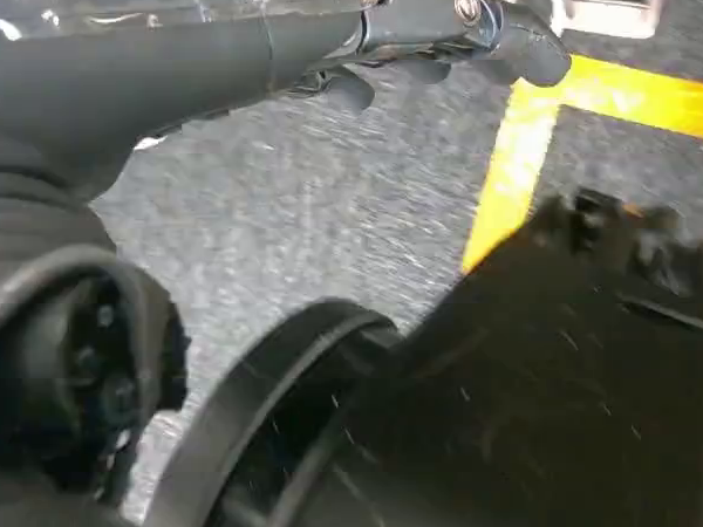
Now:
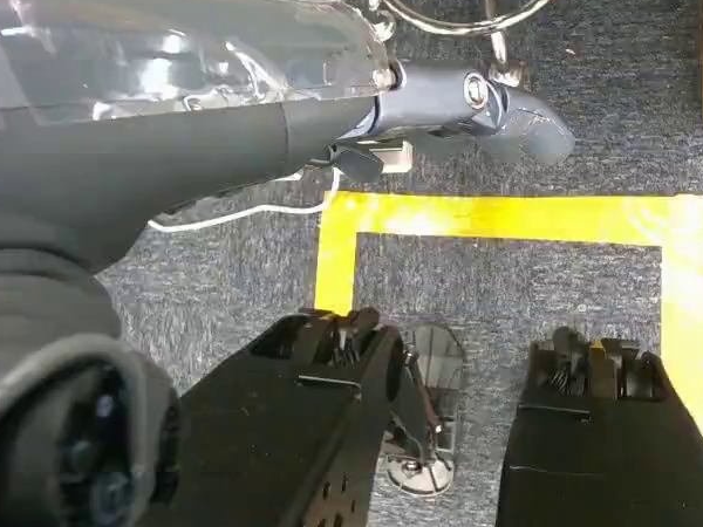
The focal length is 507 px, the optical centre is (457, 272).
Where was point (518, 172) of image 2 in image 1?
out of view
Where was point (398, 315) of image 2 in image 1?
hidden
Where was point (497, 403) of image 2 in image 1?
hidden
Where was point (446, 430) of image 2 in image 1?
hidden
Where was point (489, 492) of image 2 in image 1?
hidden
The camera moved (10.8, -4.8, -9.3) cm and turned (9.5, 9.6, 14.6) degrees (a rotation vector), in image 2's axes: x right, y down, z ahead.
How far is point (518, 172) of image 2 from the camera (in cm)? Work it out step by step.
Match in image 1: out of view, so can't triangulate
Depth by eye ≈ 62.5 cm
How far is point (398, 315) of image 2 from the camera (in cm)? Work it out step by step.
Match in image 1: hidden, so can't triangulate
Depth by eye ≈ 66.2 cm
